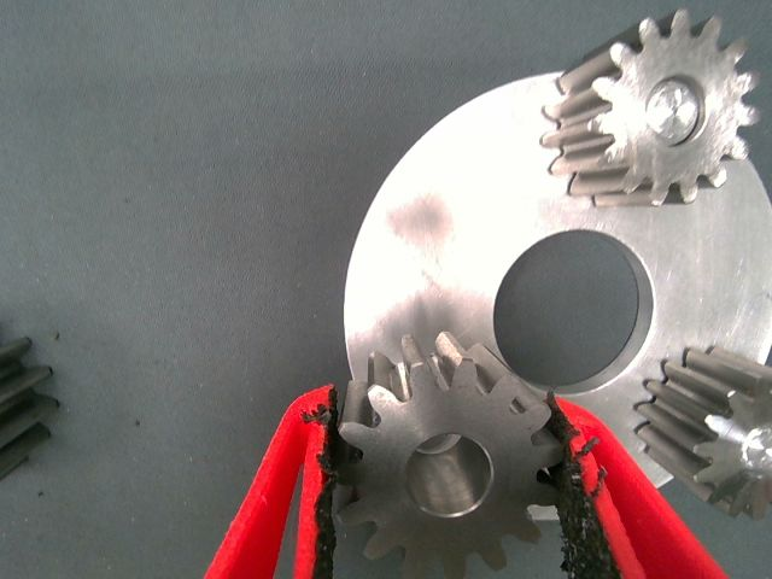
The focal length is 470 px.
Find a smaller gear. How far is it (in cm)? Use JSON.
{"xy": [708, 428], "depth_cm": 13.1}
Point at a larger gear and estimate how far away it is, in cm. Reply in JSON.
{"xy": [449, 433], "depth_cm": 8.1}
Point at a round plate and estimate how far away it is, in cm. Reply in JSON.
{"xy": [473, 198], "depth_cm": 13.9}
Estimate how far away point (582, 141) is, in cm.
12.5
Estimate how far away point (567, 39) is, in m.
0.14
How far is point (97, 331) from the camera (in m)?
0.14
